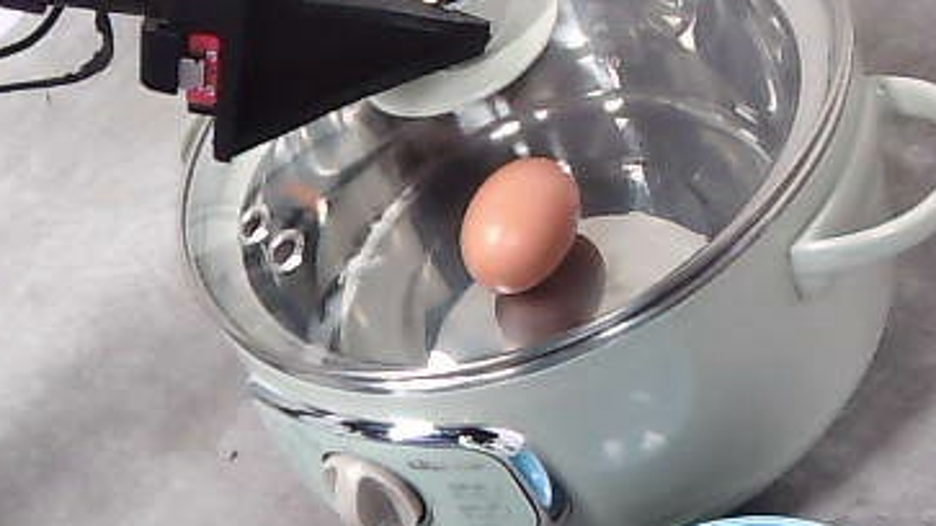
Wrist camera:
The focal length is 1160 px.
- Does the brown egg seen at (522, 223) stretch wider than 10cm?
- No
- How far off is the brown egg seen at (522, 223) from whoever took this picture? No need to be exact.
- 44cm or so.
